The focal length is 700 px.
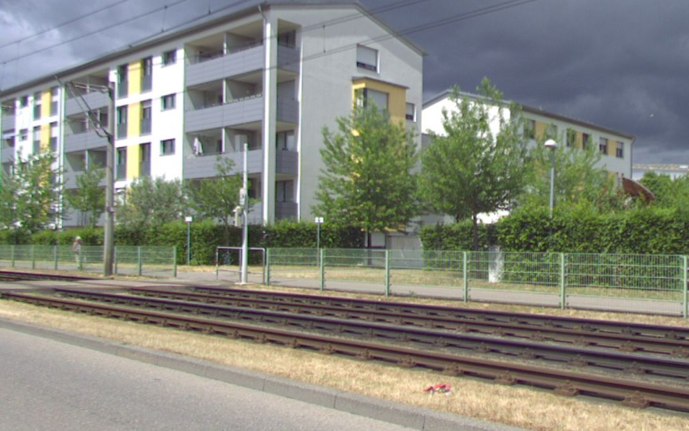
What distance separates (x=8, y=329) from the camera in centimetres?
1147

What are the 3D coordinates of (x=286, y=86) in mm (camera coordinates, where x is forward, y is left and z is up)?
(40193, 3194, 7082)

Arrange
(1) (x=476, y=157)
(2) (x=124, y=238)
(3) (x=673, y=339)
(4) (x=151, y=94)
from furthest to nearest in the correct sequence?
(4) (x=151, y=94), (2) (x=124, y=238), (1) (x=476, y=157), (3) (x=673, y=339)

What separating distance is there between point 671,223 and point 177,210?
2612cm

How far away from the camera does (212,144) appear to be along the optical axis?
4517cm

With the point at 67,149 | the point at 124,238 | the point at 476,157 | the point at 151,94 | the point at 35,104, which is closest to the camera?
the point at 476,157

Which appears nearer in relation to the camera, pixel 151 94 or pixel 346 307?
pixel 346 307

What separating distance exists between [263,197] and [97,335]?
27405mm

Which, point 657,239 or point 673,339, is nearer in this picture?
point 673,339

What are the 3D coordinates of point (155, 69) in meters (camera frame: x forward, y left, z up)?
(46.34, 11.84, 9.02)

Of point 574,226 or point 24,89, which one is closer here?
point 574,226

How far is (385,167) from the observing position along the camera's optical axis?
33.4 m

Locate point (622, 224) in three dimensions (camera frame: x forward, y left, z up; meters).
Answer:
(17.93, -7.47, -0.22)

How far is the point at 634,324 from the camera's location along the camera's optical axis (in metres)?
10.8

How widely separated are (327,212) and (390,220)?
10.5 feet

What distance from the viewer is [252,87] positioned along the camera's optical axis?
138ft

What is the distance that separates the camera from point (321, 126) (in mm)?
39871

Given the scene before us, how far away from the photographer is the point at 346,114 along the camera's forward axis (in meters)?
41.2

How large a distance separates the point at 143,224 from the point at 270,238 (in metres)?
8.24

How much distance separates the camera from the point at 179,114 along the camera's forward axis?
4396 cm

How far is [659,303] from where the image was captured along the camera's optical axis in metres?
14.0

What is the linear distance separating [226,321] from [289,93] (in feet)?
90.0

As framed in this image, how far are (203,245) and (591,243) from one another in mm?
20781
